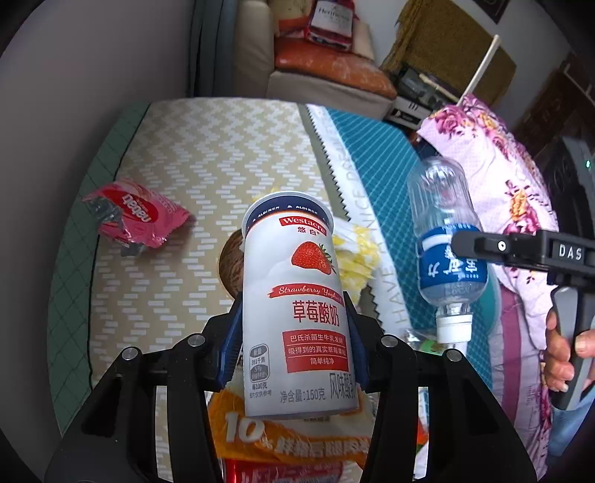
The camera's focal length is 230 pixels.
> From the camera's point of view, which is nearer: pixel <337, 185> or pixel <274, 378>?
pixel <274, 378>
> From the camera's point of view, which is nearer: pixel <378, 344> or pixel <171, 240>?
pixel <378, 344>
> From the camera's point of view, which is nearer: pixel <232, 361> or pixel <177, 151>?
pixel <232, 361>
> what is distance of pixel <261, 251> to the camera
4.1 inches
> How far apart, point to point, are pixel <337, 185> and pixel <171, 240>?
8.5 inches
